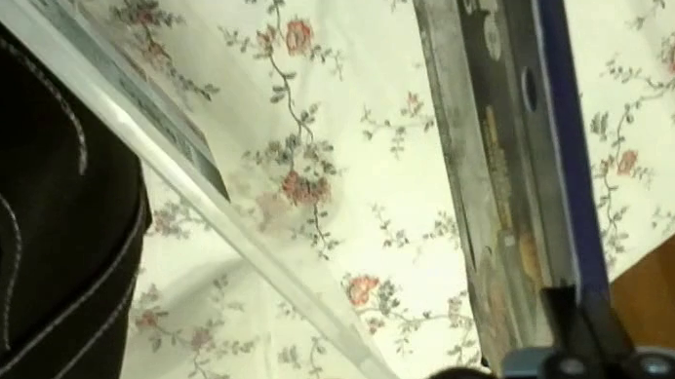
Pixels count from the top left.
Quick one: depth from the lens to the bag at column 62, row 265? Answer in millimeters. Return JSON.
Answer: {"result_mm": 406}
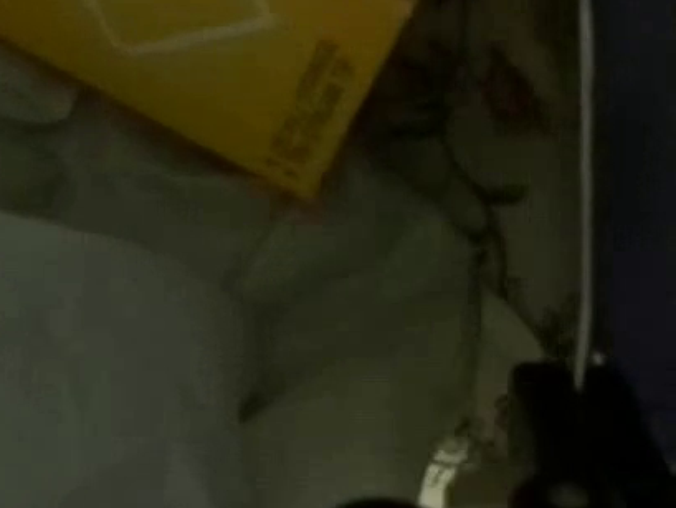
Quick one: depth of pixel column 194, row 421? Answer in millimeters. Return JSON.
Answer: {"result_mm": 178}
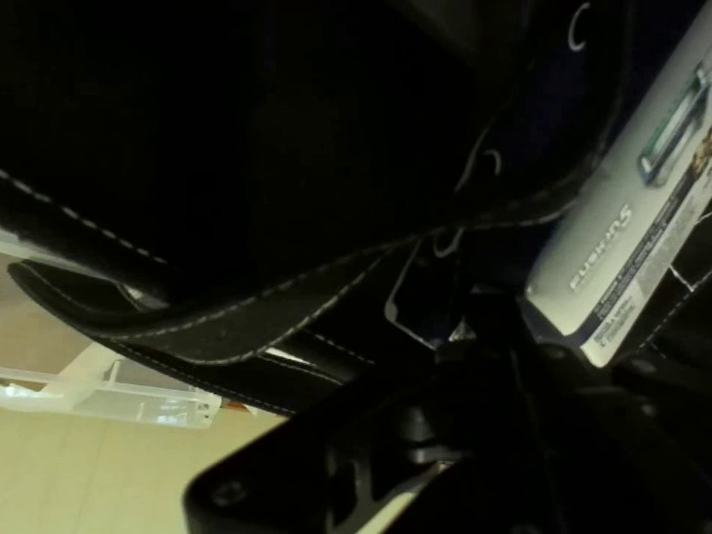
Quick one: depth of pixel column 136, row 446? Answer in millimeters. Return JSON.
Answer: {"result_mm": 1461}
